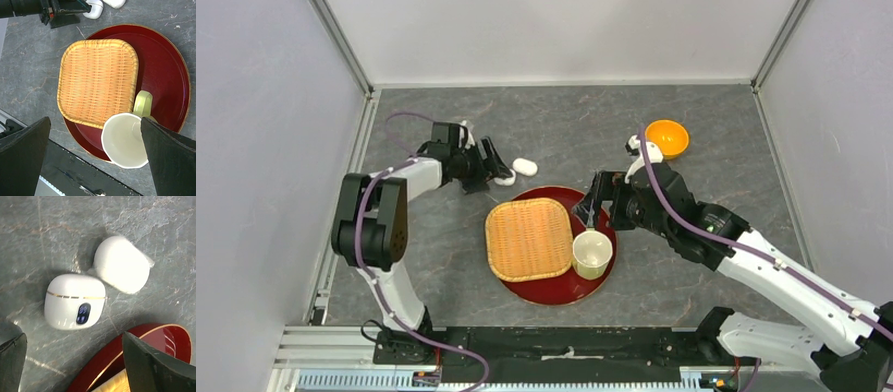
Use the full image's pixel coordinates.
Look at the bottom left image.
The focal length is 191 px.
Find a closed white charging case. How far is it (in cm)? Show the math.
Location: (74, 302)
Endpoints: (72, 329), (77, 274)
Size in pixels = sqrt((77 - 72)**2 + (329 - 274)**2) = 55 px
Actual size ~ 4.3 cm
Depth = focal length * actual size / size in pixels = 191 * 4.3 / 55 = 14.9 cm
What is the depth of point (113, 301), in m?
0.204
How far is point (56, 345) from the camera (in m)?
0.177
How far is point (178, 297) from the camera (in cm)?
28.9
